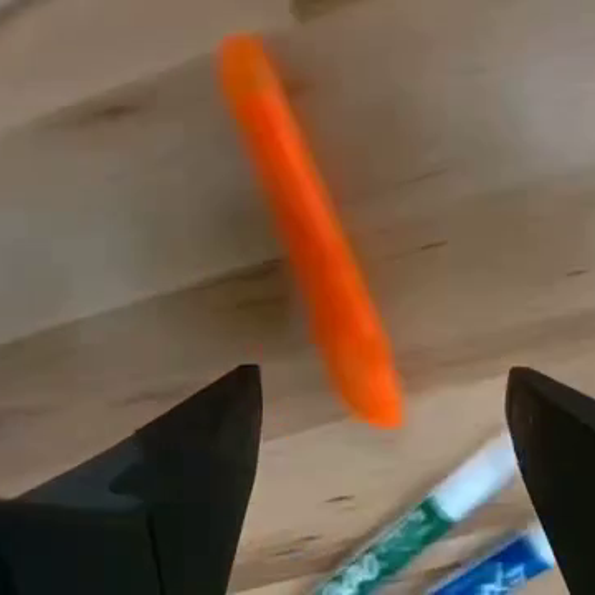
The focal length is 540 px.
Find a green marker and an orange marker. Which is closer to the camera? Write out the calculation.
Green marker: pixel (483, 476), depth ~ 14.7 cm
Orange marker: pixel (347, 328), depth ~ 12.4 cm
Comparison: 12.4 < 14.7
Closer to the camera: orange marker
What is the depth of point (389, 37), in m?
0.113
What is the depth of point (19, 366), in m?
0.133
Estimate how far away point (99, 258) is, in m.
0.125
